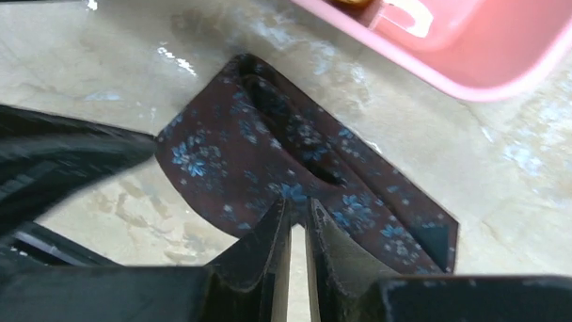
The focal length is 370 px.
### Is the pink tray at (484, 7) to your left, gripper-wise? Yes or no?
no

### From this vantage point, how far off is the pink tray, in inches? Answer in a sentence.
The picture puts the pink tray at a depth of 7.8 in.

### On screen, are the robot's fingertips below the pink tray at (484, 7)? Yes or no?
Yes.

